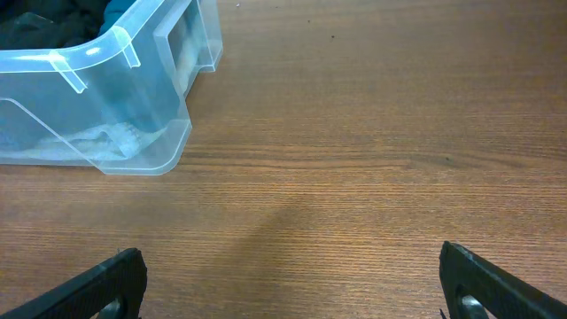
less depth (the point at [344, 67] vs the point at [485, 234]): the point at [485, 234]
distance camera to the point at [394, 198]: 242 mm
distance from camera to the point at [104, 175]: 286 mm
distance from camera to the point at [337, 77]: 355 mm
the point at [512, 105] distance from viewpoint: 297 mm
the point at [429, 228] z distance from camera: 222 mm
distance between the point at [337, 77] and the point at [485, 234]: 227 mm
